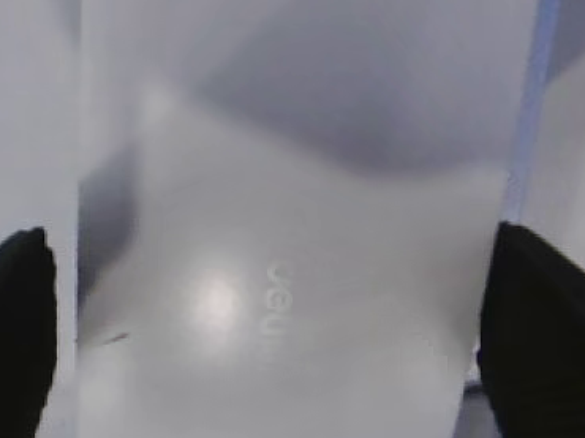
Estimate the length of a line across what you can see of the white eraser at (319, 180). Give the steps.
Actual size ≈ 6.1 cm
Endpoints: (86, 178), (505, 183)
Apparent size = √((505 - 86)² + (183 - 178)²) = 419 px
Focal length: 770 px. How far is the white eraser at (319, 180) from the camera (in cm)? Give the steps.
Depth = focal length · actual size / apparent size = 770 · 6.1 / 419 = 11.2 cm
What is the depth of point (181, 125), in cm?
11.1
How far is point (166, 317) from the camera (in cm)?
11.9
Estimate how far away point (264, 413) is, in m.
0.127
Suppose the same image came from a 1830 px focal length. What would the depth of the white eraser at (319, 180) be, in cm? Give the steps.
Depth = focal length · actual size / apparent size = 1830 · 6.1 / 419 = 26.6 cm
